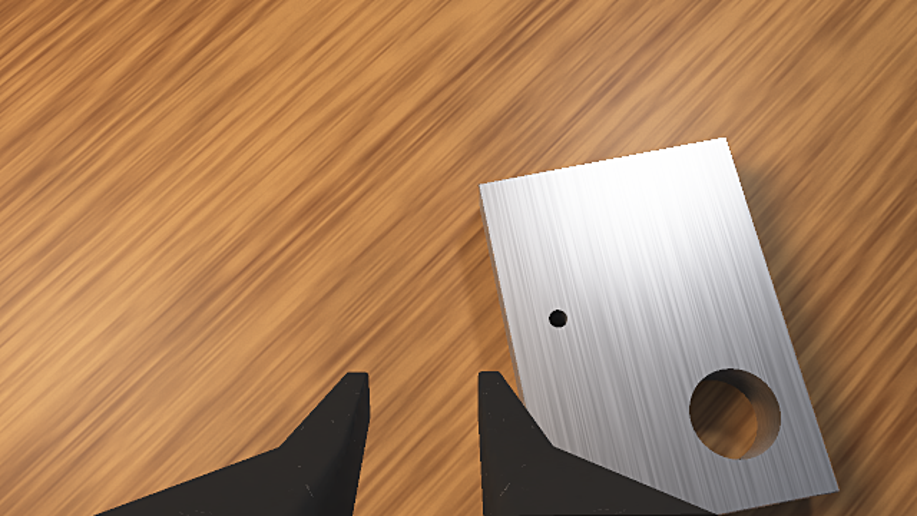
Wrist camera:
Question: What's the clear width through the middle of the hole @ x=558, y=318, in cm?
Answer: 0.8 cm

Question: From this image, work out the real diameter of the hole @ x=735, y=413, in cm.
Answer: 3.8 cm

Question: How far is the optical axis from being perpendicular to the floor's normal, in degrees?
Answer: 72 deg

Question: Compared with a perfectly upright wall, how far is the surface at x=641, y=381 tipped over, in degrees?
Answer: 90 deg

